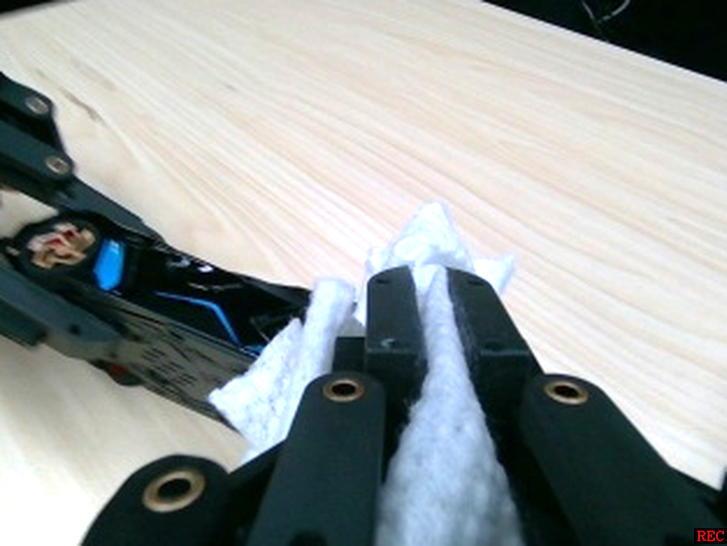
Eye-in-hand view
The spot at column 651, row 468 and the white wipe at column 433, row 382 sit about 0.033 metres from each other.
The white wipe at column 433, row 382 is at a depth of 0.079 metres.
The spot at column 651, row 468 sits 0.054 metres from the camera.
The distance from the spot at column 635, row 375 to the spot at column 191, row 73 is 0.329 metres.
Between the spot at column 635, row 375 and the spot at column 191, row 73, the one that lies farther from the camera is the spot at column 191, row 73.
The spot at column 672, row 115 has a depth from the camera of 0.321 metres.
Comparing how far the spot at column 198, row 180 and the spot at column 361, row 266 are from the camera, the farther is the spot at column 198, row 180.
